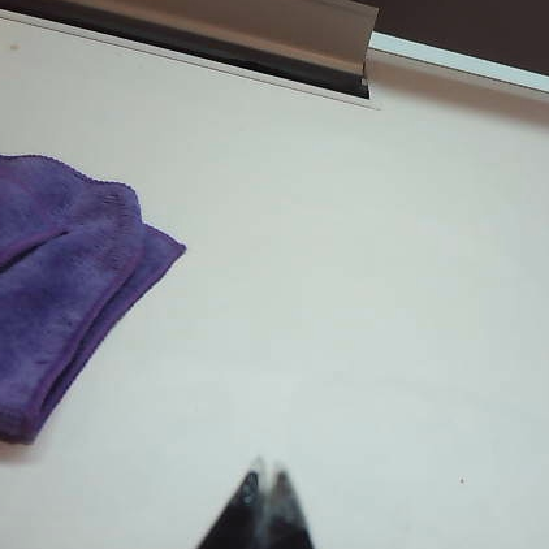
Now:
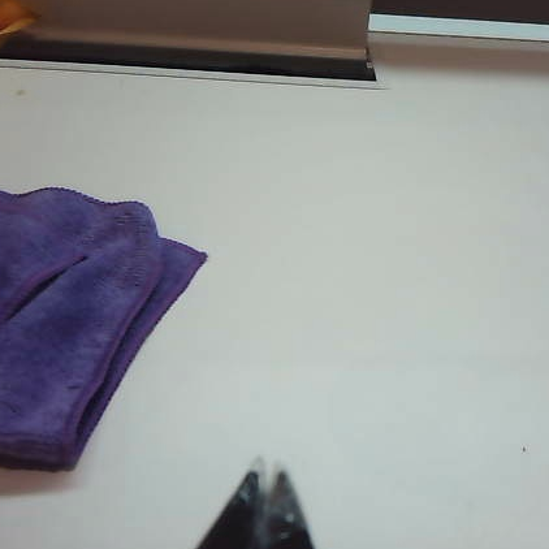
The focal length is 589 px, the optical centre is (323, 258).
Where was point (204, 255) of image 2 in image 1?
[183, 247]
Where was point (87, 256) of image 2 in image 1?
[68, 232]
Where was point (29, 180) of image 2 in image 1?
[17, 144]
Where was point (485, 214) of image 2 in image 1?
[455, 249]
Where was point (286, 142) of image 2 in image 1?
[276, 145]
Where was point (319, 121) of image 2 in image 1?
[309, 130]
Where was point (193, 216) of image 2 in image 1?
[176, 206]
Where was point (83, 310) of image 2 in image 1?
[59, 285]
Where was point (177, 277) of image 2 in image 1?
[154, 266]
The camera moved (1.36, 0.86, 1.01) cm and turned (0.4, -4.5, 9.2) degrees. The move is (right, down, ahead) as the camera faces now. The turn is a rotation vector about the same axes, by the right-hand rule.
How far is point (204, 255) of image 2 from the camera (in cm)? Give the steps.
In image 1: (183, 247)
Lens distortion: small
Corrected for the turn = (183, 247) rotated by (-0.4, 4.5, -9.2) degrees = (231, 270)
Parallax in x = 231 - 204 = 27 px
Pixels from centre = 231 - 323 = -92 px
Depth = (focal length * move right - pixels from centre * move ahead) / parallax = (589 * 1.36 - (-92) * 1.01) / 27 = (801.04 - (-92.92)) / 27 = 893.96 / 27 = 33.1 cm
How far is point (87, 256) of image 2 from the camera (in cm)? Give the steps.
In image 1: (68, 232)
Lens distortion: small
Corrected for the turn = (68, 232) rotated by (-0.4, 4.5, -9.2) degrees = (121, 273)
Parallax in x = 121 - 87 = 34 px
Pixels from centre = 121 - 323 = -202 px
Depth = (focal length * move right - pixels from centre * move ahead) / parallax = (589 * 1.36 - (-202) * 1.01) / 34 = (801.04 - (-204.02)) / 34 = 1005.06 / 34 = 29.6 cm
